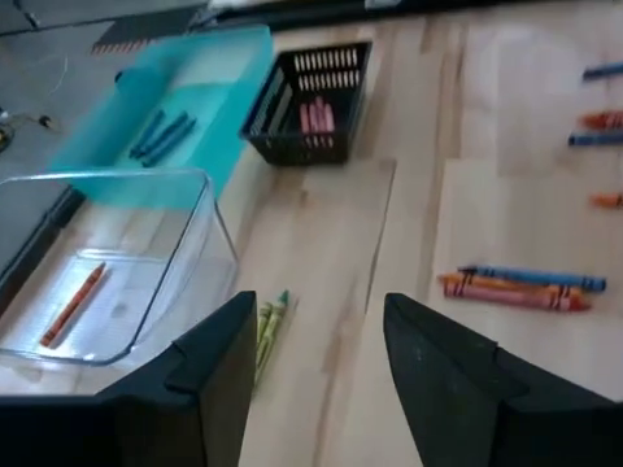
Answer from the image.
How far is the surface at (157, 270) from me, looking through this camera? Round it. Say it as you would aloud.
Thirty-nine centimetres
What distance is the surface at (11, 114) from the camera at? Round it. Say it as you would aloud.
Two hundred sixty-six centimetres
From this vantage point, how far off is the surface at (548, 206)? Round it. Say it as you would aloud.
Thirty-four centimetres
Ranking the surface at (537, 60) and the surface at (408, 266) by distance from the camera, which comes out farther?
The surface at (537, 60)
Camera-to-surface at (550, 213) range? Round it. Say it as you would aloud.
Thirty-four centimetres
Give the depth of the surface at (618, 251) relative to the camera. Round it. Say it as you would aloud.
Thirty-one centimetres
